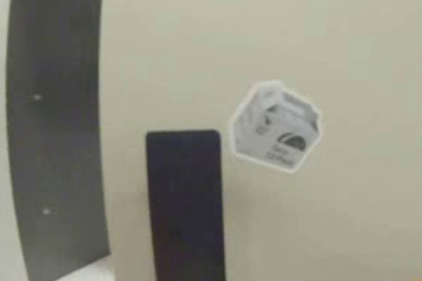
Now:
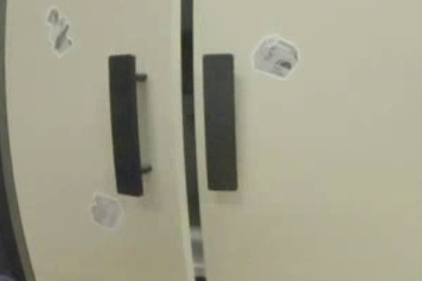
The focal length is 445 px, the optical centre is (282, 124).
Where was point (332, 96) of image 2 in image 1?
[351, 177]
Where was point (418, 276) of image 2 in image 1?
out of view
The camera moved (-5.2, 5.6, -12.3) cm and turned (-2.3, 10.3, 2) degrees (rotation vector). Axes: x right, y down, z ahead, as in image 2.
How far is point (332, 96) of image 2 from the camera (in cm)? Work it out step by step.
Match in image 1: (351, 177)
Lens distortion: too large to triangulate
Estimated depth ≈ 40.8 cm
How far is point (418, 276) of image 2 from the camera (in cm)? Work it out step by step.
Match in image 1: out of view, so can't triangulate
Estimated depth ≈ 43.8 cm
